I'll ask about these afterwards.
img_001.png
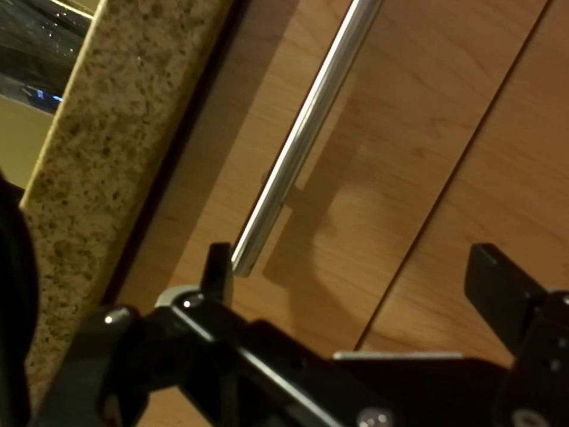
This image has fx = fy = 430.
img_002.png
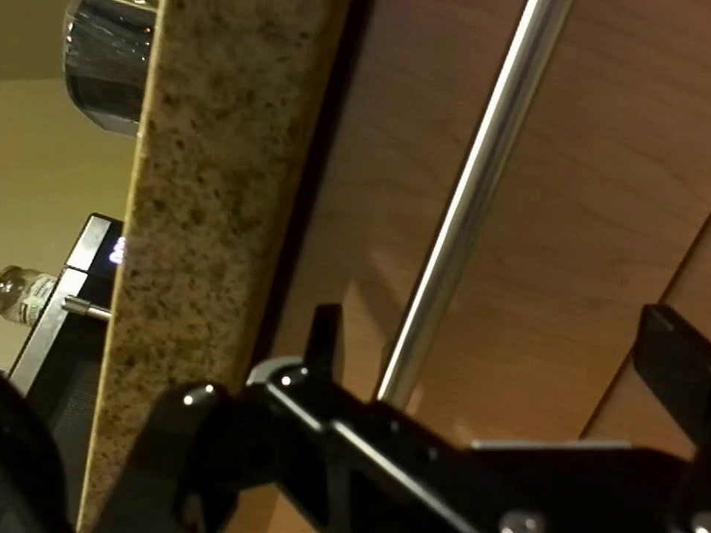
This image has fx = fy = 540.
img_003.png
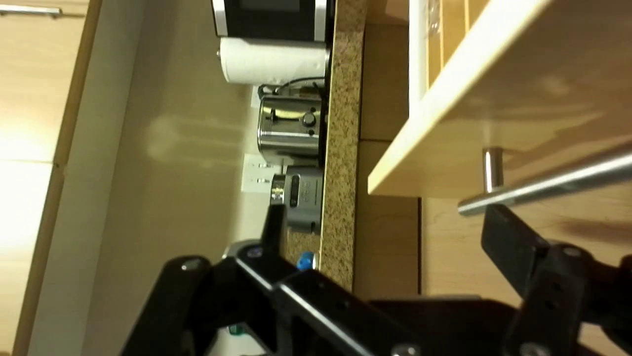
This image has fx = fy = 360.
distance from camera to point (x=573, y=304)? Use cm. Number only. 9
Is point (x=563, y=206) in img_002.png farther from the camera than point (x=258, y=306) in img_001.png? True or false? False.
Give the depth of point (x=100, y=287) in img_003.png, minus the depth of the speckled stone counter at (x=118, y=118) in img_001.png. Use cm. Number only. 65
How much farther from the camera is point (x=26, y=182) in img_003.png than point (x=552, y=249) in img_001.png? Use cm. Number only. 35
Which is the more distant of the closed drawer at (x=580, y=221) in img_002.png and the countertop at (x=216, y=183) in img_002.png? closed drawer
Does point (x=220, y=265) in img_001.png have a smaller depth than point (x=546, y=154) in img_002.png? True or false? True.
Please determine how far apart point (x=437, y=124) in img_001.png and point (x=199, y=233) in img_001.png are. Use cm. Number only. 13
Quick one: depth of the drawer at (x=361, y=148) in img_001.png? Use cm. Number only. 21
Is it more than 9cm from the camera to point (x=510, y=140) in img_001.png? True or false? True.
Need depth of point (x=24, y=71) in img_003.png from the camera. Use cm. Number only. 61
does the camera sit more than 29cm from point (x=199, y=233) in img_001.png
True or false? False.
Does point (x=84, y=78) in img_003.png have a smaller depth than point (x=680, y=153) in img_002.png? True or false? False.
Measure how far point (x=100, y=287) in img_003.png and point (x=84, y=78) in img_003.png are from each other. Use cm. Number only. 46
